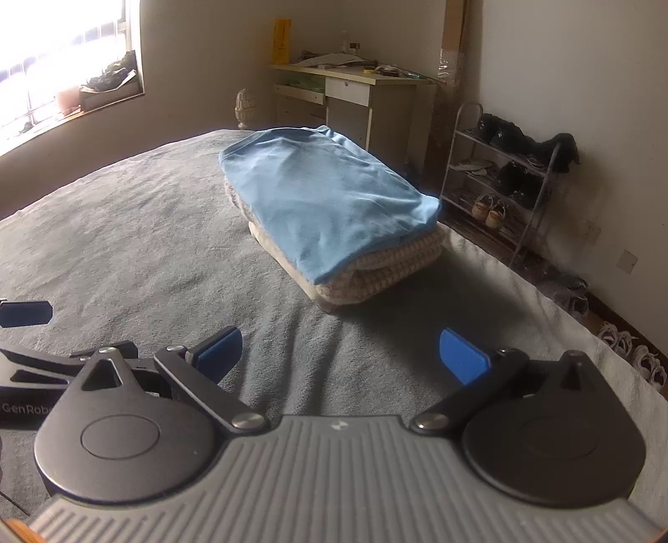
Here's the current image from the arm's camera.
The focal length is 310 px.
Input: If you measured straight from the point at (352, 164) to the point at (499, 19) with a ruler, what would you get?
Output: 1173 mm.
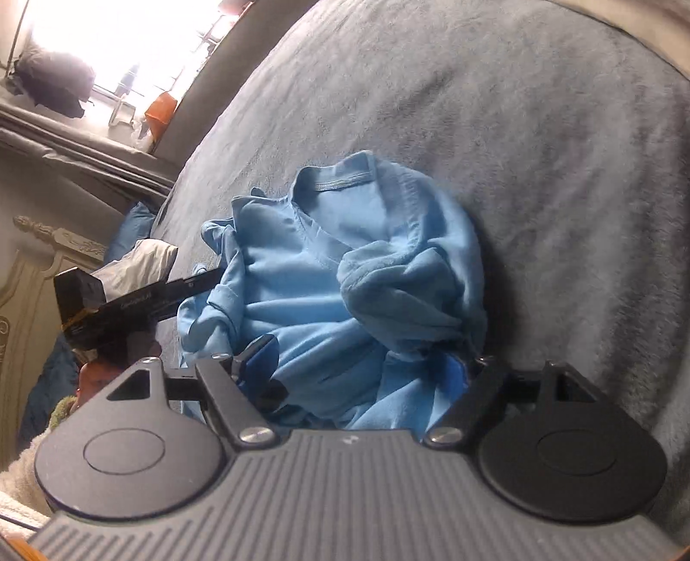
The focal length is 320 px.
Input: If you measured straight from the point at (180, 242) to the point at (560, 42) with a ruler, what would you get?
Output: 704 mm.
